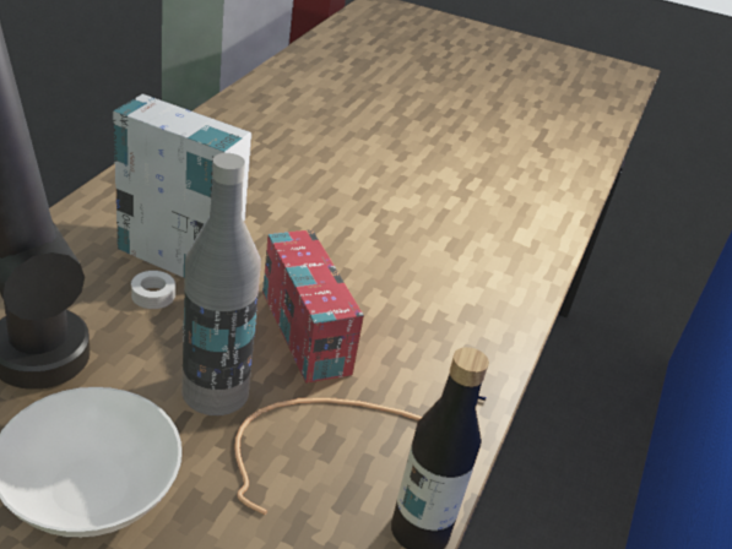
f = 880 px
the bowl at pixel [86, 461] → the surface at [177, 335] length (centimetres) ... 22
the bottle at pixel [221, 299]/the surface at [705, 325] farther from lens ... surface at [705, 325]
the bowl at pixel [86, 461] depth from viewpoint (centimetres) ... 87
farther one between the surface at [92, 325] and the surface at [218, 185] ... surface at [92, 325]
